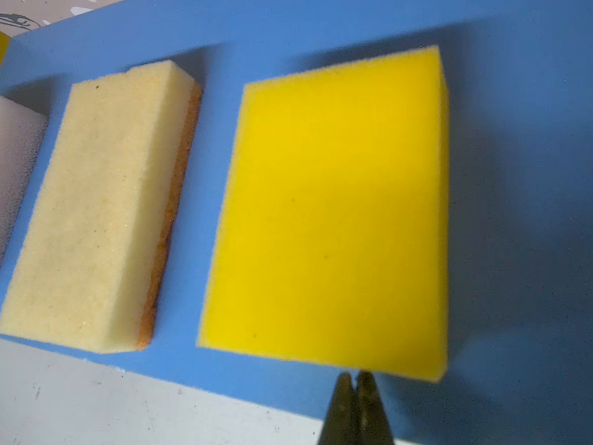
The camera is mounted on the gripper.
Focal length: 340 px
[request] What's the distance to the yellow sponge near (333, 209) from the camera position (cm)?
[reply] Around 9.6 centimetres.
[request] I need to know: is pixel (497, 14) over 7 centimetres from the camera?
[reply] yes
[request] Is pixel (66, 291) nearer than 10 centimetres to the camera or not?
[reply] no
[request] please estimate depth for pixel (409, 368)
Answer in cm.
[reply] It's 8.0 centimetres away.
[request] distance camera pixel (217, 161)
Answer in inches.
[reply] Estimated at 6.4 inches.
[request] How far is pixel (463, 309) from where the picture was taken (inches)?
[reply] Maybe 3.9 inches.
